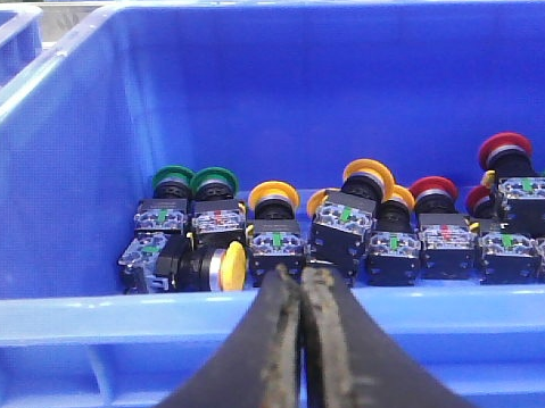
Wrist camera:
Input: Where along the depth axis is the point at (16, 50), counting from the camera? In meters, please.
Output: Approx. 0.362 m.
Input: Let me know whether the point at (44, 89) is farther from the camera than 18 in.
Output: No.
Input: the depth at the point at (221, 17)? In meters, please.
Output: Approx. 0.402 m.
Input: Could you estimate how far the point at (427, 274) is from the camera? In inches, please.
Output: Approx. 15.1 in.
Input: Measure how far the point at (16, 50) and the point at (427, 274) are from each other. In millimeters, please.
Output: Approx. 308 mm.
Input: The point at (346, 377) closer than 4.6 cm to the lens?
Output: No.
